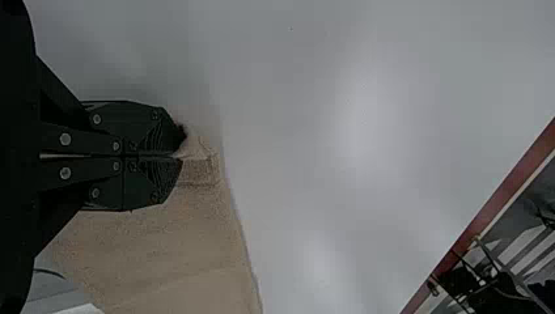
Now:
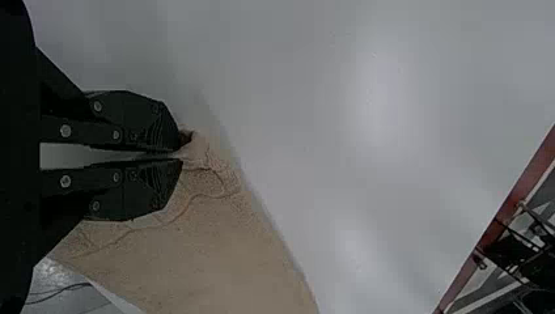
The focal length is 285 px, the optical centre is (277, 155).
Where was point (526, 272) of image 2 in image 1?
[472, 303]
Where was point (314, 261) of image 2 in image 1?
[284, 272]
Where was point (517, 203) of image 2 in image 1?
[473, 237]
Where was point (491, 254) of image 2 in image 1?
[444, 282]
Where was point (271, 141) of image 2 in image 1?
[265, 164]
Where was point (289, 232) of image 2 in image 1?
[266, 243]
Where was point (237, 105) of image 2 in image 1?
[242, 130]
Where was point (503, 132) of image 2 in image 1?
[463, 178]
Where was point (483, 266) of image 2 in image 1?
[436, 293]
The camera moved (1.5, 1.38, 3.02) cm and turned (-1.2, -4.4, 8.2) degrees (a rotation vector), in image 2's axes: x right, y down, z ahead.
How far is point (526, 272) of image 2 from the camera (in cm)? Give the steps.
Same point in image 1: (472, 303)
Lens distortion: small
Without the rotation = (472, 303) rotated by (1.2, 4.4, -8.2) degrees = (524, 272)
Disparity in x = 524 - 526 = -2 px, too small to triangulate
Depth ≈ 267.5 cm
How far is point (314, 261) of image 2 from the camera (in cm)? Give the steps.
Same point in image 1: (284, 272)
Lens distortion: small
Without the rotation = (284, 272) rotated by (1.2, 4.4, -8.2) degrees = (322, 262)
Disparity in x = 322 - 314 = 8 px, too small to triangulate
Depth ≈ 37.6 cm
